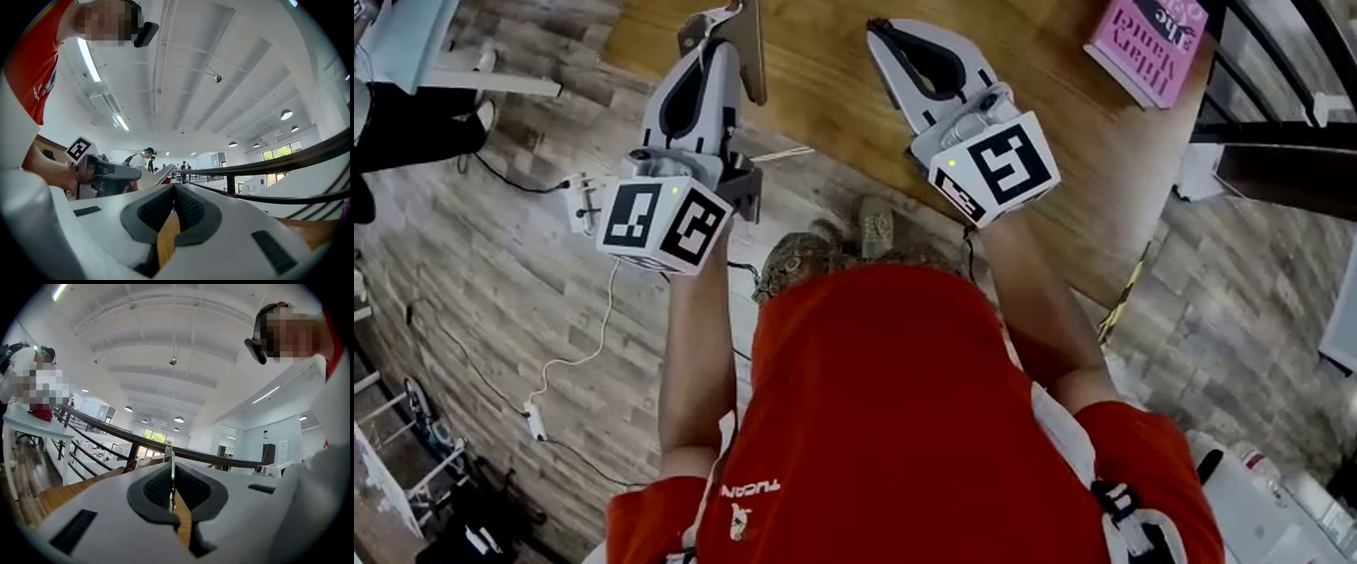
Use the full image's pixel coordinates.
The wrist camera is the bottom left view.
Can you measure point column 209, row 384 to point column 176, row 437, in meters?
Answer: 5.048 meters
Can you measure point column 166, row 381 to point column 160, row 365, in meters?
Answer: 0.973 meters
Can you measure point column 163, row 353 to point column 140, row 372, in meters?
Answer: 1.661 meters
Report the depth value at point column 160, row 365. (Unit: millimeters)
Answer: 2970 millimeters
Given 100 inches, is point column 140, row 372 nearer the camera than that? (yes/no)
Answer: No
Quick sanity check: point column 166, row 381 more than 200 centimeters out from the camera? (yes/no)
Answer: Yes
